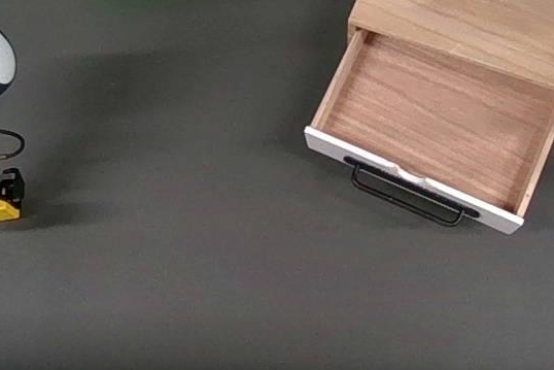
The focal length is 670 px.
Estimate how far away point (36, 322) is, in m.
1.030
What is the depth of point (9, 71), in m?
0.857
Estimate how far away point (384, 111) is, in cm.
100.7
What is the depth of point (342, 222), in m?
1.073
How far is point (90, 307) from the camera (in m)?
1.038
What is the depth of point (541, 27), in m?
0.939
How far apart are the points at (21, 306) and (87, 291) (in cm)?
10.1
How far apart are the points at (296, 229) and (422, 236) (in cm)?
20.1
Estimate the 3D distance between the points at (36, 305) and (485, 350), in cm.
68.5
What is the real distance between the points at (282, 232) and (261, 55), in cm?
32.4
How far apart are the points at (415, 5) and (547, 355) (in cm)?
54.5
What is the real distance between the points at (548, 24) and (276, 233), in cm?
51.0
